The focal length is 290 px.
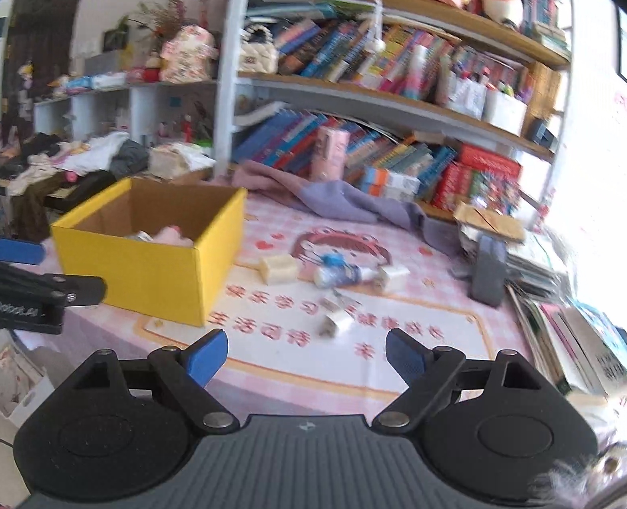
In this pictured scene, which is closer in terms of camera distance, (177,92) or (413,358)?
(413,358)

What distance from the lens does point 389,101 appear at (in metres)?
0.71

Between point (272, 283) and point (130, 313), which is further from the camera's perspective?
point (272, 283)

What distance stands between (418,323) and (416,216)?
1.200ft

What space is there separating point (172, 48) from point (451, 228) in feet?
3.12

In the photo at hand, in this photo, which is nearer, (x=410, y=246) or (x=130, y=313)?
(x=130, y=313)

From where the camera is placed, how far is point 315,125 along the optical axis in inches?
31.32

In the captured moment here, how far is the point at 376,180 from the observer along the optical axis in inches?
30.44

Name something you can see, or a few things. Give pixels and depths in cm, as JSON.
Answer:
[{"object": "box", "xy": [155, 260], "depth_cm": 30.6}, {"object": "white plug", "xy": [336, 324], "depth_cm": 37.2}]

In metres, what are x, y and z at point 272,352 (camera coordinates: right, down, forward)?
(-0.049, 0.119, 0.349)

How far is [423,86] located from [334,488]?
854 millimetres

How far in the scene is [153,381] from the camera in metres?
0.07

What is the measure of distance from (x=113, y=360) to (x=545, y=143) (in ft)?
3.12

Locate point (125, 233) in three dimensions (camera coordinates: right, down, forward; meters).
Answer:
(-0.362, -0.043, 0.494)

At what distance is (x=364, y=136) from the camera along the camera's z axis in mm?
786

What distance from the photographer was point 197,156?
0.68 m

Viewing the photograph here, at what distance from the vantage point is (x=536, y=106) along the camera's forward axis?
586mm

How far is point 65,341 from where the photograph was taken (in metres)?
0.37
